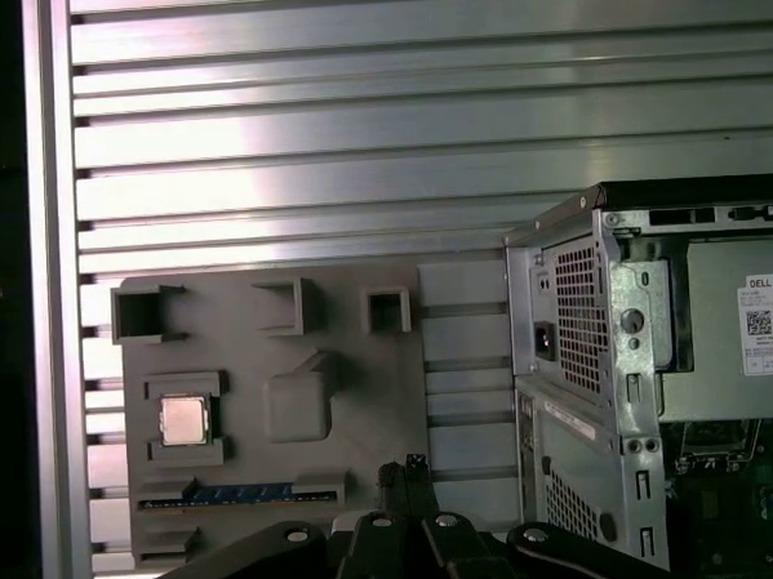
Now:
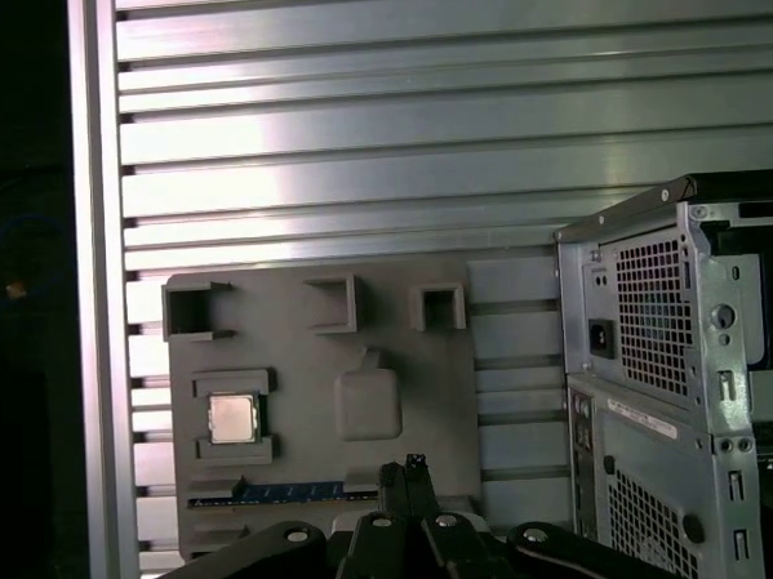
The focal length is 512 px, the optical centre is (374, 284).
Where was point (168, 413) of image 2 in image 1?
[121, 415]
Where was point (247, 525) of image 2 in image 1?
[199, 526]
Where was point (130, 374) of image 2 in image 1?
[85, 376]
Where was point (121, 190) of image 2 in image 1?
[76, 193]
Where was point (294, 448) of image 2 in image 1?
[246, 449]
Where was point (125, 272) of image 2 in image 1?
[80, 275]
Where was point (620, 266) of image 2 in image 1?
[558, 270]
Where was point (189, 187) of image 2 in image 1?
[143, 191]
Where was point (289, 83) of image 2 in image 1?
[243, 88]
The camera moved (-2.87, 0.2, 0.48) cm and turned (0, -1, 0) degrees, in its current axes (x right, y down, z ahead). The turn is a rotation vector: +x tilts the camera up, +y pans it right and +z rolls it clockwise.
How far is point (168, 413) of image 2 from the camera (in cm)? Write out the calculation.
In image 1: (121, 415)
Lens distortion: small
Corrected for the turn = (121, 415) rotated by (0, 1, 0) degrees = (132, 414)
Parallax in x = 132 - 168 = -36 px
Pixels from centre = 132 - 374 = -242 px
Depth = (focal length * move right - pixels from centre * move ahead) / parallax = (512 * (-2.87) - (-242) * 0.48) / (-36) = (-1469.44 - (-116.16)) / (-36) = -1353.28 / (-36) = 37.6 cm
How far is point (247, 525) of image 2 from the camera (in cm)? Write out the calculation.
In image 1: (199, 526)
Lens distortion: small
Corrected for the turn = (199, 526) rotated by (0, 1, 0) degrees = (209, 525)
Parallax in x = 209 - 247 = -38 px
Pixels from centre = 209 - 374 = -165 px
Depth = (focal length * move right - pixels from centre * move ahead) / parallax = (512 * (-2.87) - (-165) * 0.48) / (-38) = (-1469.44 - (-79.2)) / (-38) = -1390.24 / (-38) = 36.6 cm
